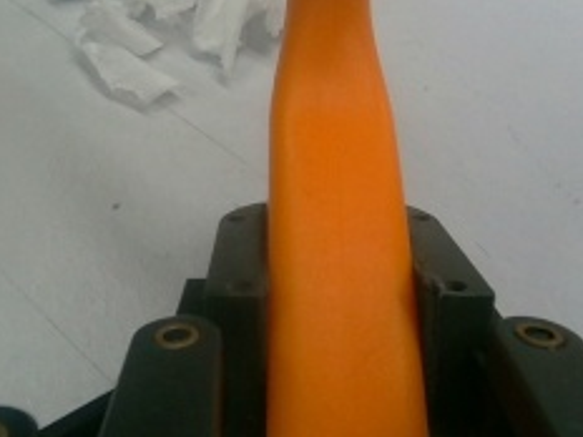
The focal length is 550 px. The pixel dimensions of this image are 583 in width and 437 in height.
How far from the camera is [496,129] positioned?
0.233 meters

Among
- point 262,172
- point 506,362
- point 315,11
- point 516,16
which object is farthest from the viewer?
point 516,16

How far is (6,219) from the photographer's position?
7.85 inches

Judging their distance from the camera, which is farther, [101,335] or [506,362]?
[101,335]

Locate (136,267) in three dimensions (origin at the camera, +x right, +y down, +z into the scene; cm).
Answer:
(-5.5, 1.7, 19.2)

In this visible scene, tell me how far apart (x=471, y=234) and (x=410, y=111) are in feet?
0.206

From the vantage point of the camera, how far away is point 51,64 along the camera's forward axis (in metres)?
0.243

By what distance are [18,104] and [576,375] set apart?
0.234 m

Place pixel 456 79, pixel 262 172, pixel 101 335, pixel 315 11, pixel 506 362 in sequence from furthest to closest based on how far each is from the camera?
pixel 456 79 → pixel 262 172 → pixel 101 335 → pixel 315 11 → pixel 506 362

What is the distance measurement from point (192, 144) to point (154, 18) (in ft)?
0.237

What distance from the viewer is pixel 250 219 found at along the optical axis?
10.3cm

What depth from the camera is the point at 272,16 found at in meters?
0.253

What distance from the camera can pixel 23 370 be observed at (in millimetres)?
171

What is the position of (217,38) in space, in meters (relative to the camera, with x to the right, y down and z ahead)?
(-0.033, -0.080, 0.241)

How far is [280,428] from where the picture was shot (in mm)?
74

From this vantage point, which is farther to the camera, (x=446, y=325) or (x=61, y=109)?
(x=61, y=109)

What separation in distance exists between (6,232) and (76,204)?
27 mm

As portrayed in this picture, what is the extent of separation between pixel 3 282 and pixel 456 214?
0.166 meters

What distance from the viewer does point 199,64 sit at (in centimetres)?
24.5

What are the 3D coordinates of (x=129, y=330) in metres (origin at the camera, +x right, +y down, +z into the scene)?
(-0.054, 0.037, 0.180)

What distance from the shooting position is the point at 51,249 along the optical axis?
194 mm

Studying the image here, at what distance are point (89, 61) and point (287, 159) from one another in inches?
7.34

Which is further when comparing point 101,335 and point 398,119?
point 398,119
